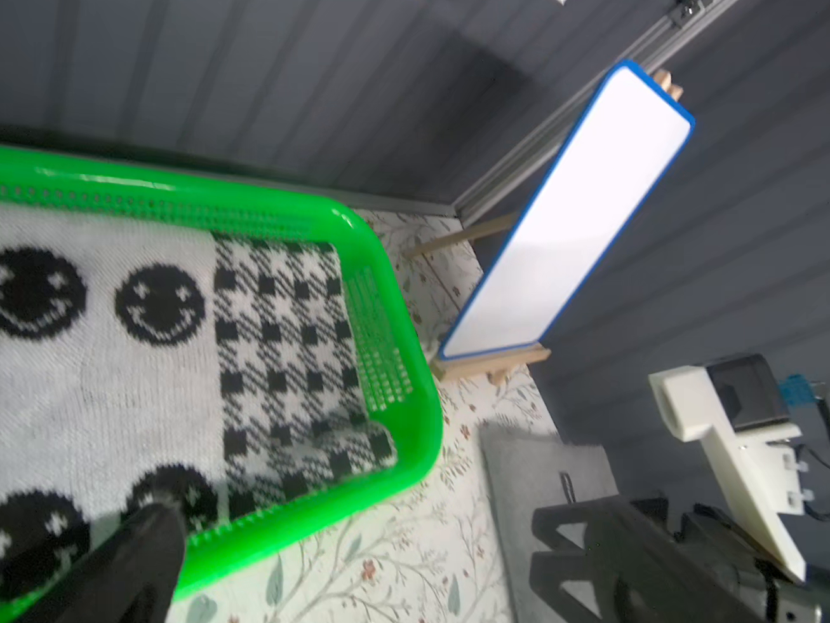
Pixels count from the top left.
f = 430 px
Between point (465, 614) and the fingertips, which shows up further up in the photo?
The fingertips are further up in the photo.
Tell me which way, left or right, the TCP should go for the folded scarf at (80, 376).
Confirmed: left.
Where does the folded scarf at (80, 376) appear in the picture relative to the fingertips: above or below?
The folded scarf at (80, 376) appears above the fingertips in the picture.
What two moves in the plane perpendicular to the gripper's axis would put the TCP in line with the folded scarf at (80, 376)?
Move 7.6 in left and 3.5 in down.
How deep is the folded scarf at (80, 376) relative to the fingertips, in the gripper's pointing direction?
6.2 in forward.
